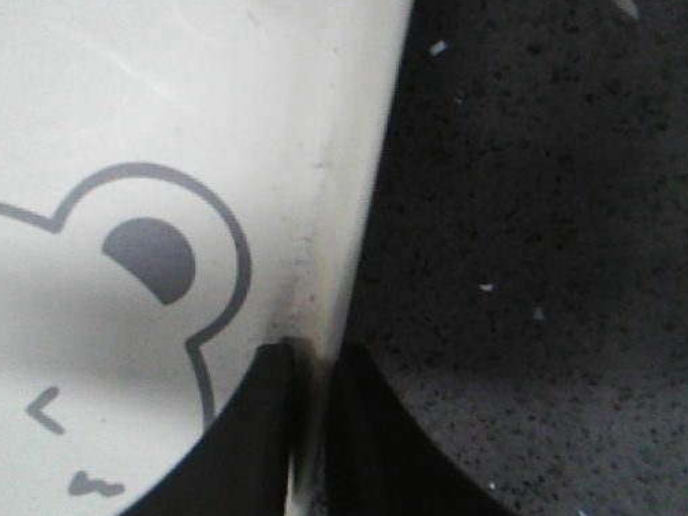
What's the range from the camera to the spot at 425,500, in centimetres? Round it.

Somewhere near 7 cm.

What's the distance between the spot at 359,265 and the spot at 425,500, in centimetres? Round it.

Approximately 3 cm.

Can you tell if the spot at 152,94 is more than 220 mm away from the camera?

No

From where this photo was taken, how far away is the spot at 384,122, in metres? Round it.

Looks like 0.14 m.

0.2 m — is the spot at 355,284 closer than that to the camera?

Yes

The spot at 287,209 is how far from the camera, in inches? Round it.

4 in.

